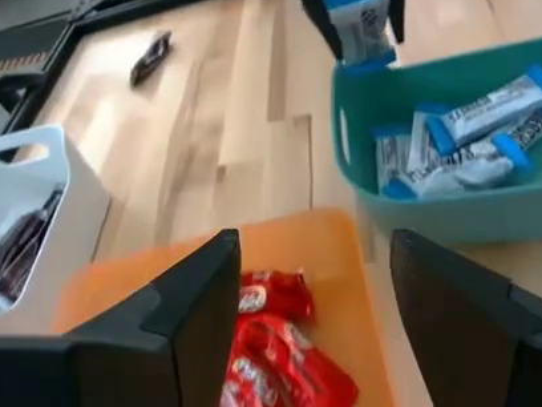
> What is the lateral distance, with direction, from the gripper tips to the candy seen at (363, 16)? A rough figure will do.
Right: 3 centimeters
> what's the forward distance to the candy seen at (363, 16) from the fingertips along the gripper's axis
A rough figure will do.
About 12 centimeters
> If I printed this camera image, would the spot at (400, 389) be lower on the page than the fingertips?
Yes
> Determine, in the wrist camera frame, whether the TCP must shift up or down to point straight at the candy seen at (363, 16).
Up
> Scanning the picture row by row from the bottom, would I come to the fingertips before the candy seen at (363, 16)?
Yes
